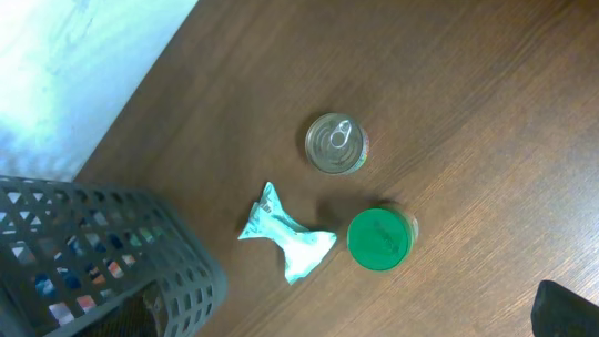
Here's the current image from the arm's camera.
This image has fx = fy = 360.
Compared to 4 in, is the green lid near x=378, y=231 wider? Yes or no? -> no
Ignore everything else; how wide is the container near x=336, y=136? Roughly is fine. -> I'd estimate 3 in.
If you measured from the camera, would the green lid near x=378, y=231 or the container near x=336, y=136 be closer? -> That would be the green lid.
